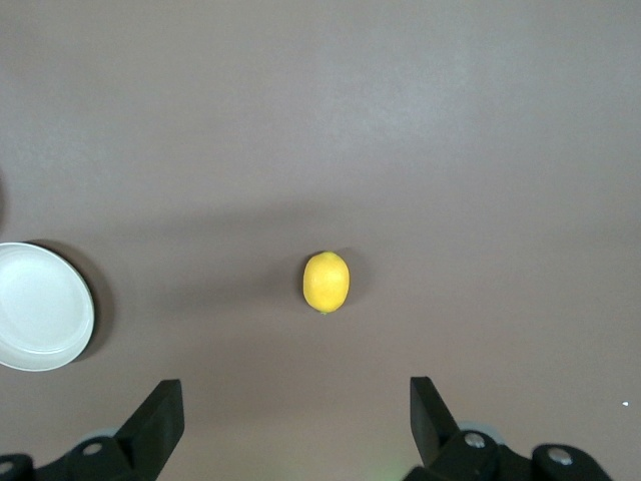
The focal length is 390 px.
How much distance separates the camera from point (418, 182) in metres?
0.536

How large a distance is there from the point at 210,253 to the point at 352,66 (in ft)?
1.059

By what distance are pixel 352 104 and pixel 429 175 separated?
0.142 metres

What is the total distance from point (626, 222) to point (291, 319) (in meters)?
0.497

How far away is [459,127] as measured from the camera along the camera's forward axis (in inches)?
20.39

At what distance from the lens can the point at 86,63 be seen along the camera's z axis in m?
0.511

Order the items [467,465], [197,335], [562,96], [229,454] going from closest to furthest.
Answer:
[467,465] → [562,96] → [197,335] → [229,454]

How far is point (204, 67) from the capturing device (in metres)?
0.509

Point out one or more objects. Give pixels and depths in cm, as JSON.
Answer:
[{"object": "lemon", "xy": [327, 282], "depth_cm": 51.2}]

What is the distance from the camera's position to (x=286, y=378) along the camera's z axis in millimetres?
607

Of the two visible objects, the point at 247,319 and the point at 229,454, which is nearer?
the point at 247,319

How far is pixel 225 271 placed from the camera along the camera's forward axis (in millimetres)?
570

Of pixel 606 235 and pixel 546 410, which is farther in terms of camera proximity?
pixel 546 410

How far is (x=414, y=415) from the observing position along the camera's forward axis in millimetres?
141

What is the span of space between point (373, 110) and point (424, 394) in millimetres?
447

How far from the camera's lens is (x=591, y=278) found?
0.560 m

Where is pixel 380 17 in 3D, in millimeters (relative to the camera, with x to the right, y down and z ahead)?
(73, -287, 491)

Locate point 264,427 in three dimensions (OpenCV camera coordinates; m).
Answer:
(-0.094, 0.301, 0.627)
